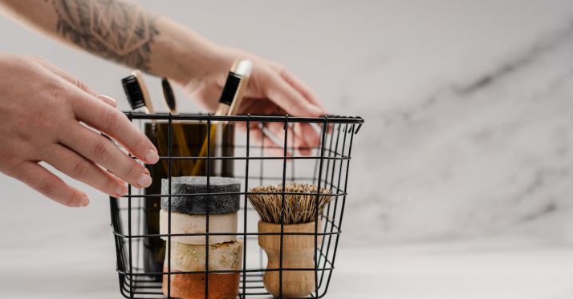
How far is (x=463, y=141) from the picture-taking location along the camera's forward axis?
111 centimetres

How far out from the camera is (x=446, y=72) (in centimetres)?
111

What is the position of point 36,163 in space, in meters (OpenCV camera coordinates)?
(-0.22, 0.01, 0.57)

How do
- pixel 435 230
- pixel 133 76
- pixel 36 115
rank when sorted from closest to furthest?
1. pixel 36 115
2. pixel 133 76
3. pixel 435 230

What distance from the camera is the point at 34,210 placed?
1.07m

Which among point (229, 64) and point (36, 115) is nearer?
point (36, 115)

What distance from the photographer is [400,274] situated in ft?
2.79

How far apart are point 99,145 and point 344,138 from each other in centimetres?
26

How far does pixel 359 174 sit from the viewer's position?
43.8 inches

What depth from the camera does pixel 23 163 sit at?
0.56m

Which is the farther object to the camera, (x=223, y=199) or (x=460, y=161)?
(x=460, y=161)

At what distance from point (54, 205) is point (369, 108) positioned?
1.81 ft

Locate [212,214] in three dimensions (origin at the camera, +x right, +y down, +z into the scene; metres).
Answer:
(-0.07, 0.06, 0.64)

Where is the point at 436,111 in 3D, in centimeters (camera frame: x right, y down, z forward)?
(26, -6, 111)

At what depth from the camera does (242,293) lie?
661 millimetres

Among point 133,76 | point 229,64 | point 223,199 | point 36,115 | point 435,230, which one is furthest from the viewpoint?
point 435,230

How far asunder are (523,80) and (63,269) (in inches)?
31.5

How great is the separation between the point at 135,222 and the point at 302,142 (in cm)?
34

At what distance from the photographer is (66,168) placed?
562 millimetres

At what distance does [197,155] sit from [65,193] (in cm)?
19

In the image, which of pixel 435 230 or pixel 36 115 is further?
pixel 435 230

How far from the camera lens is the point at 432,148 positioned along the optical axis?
1.11 meters

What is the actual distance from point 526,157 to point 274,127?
1.51 feet
